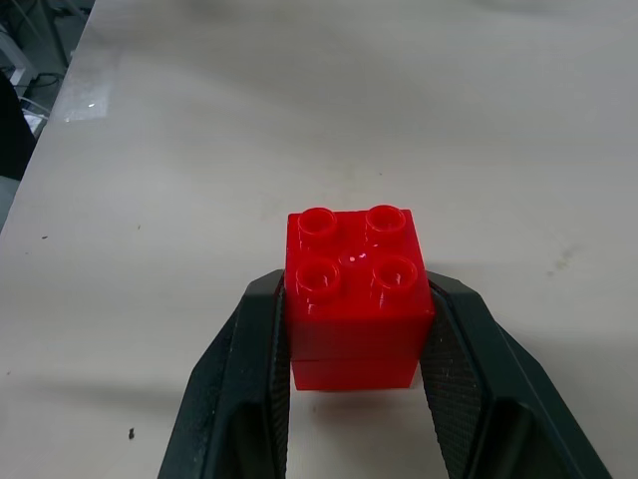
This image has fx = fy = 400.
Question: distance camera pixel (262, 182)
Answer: About 5.8 in.

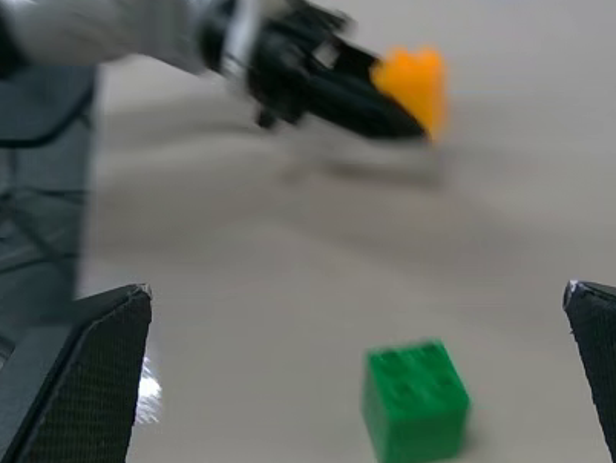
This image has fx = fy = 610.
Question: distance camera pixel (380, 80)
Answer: About 14.0 in.

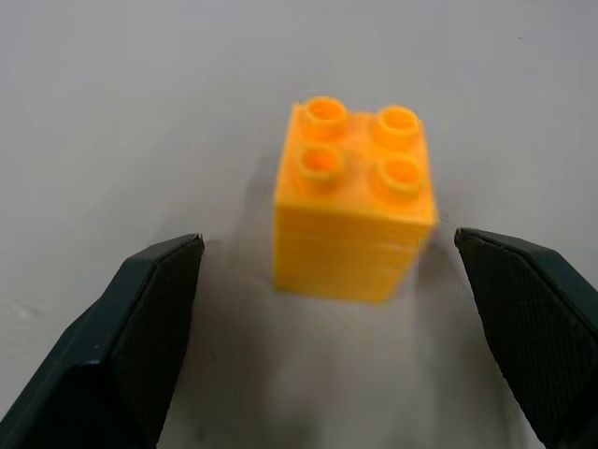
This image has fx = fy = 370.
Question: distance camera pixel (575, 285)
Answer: About 2.5 in.

